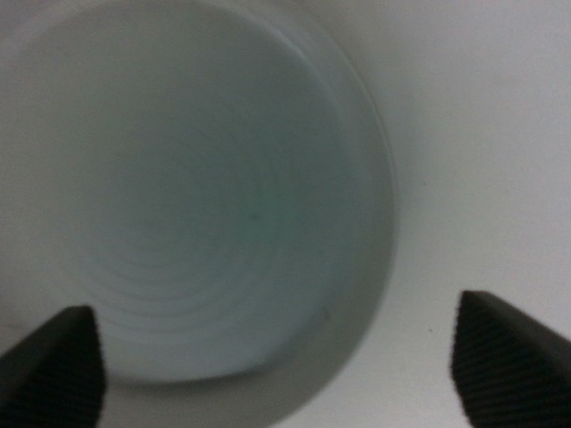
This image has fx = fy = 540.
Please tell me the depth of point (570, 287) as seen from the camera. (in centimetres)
19.4 centimetres
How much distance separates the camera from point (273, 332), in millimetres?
202 millimetres
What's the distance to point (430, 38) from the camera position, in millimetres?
187 millimetres
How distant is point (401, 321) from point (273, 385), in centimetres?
5.3 centimetres
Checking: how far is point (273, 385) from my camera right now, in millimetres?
201 millimetres
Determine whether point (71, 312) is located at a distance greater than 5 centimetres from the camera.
yes
